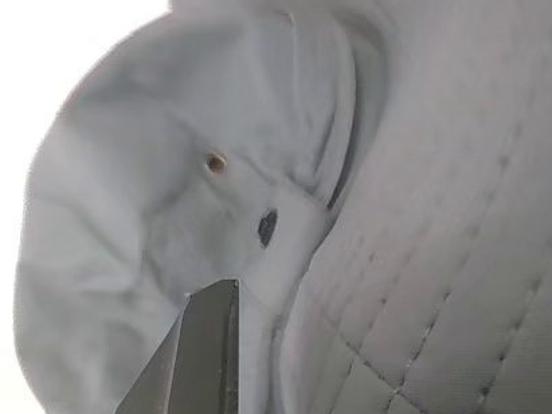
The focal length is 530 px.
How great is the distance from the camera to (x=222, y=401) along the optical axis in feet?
0.218

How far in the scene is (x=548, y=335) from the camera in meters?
0.076

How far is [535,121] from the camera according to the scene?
8.9cm

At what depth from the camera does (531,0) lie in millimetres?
99

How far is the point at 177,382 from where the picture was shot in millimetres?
70

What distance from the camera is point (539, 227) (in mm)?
82

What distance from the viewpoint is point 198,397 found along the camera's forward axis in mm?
67

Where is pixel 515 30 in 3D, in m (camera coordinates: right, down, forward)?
(0.042, -0.031, 0.099)

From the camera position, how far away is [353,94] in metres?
0.121

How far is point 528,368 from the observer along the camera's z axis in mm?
77
